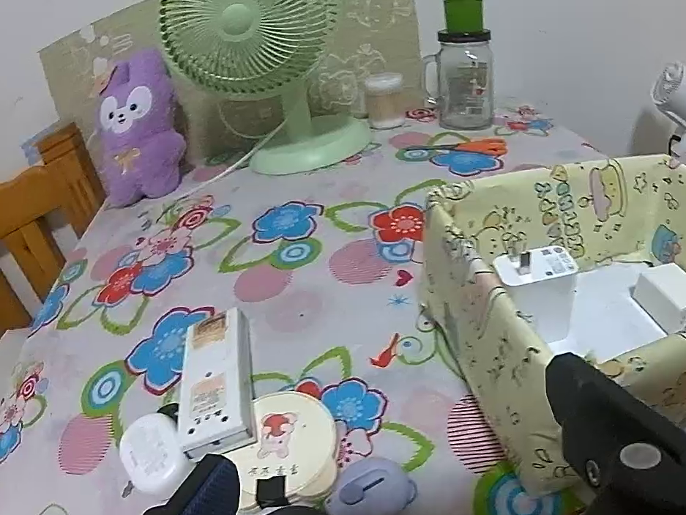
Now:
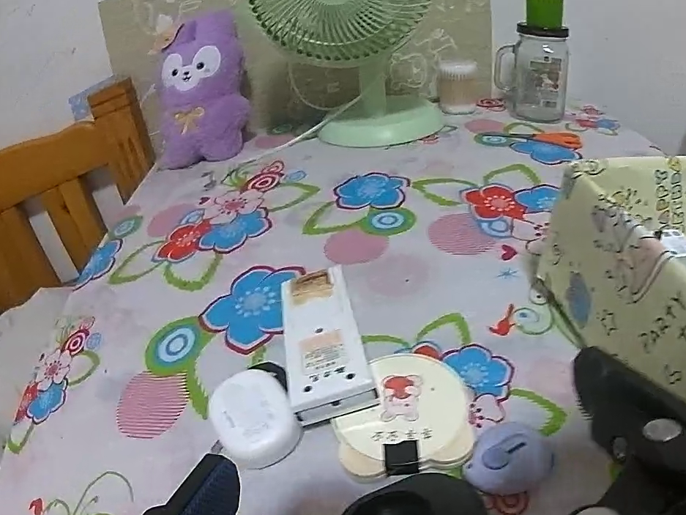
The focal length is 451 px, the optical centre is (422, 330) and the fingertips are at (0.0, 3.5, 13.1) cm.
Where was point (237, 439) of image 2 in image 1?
[140, 476]
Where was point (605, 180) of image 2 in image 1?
[474, 203]
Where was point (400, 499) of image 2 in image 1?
out of view
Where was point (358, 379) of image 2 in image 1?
[231, 421]
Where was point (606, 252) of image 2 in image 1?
[457, 284]
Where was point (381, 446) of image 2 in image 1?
[255, 481]
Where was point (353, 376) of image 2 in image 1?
[228, 419]
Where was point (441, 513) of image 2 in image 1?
out of view
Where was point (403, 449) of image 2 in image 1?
[273, 484]
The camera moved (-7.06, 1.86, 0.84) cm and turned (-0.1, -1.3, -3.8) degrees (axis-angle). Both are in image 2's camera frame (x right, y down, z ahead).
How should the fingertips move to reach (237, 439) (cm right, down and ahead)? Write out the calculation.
In image 1: (140, 476)
Lens distortion: too large to triangulate
Depth ≈ 20.9 cm
Right of the camera ≈ -9.3 cm
Down from the camera ≈ 5.5 cm
Offset = (right, down, depth) - fingertips = (-9.3, 5.5, 20.9) - (0.0, 3.5, 13.1) = (-9.3, 2.0, 7.8) cm
Is that point where the fingertips would close? no
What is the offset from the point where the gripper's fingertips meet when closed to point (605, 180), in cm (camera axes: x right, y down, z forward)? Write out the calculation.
In image 1: (474, 203)
Lens distortion: too large to triangulate
Depth ≈ 24.8 cm
Right of the camera ≈ 11.2 cm
Down from the camera ≈ -9.2 cm
Offset = (right, down, depth) - fingertips = (11.2, -9.2, 24.8) - (0.0, 3.5, 13.1) = (11.2, -12.7, 11.7) cm
Is that point where the fingertips would close? no
